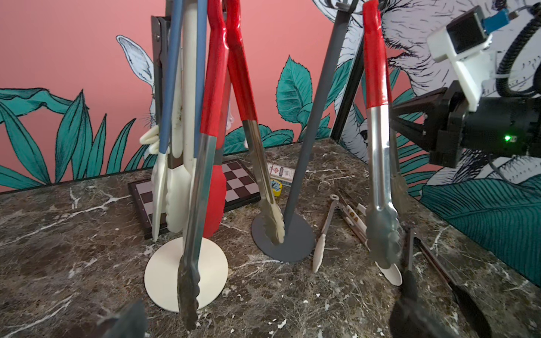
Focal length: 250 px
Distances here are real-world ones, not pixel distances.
Query: What distance is there between pixel x=35, y=186 and pixel x=206, y=38? Reply in plain English.
Result: Just about 590 mm.
Query: I need to know: is pixel x=35, y=186 nearer the camera than pixel x=479, y=177 is? Yes or no?
Result: Yes
Query: Pixel x=178, y=107 vs pixel x=357, y=300, which is nearer the lens? Reply in plain English.
Result: It looks like pixel x=178, y=107 is nearer.
Query: Quick one: depth of pixel x=335, y=116? Reply in plain English.
Result: Pixel x=335, y=116 sits about 1020 mm away.
Query: Tell me the distance from the camera to pixel x=206, y=38. Reply in plain English.
Result: Maybe 217 mm.
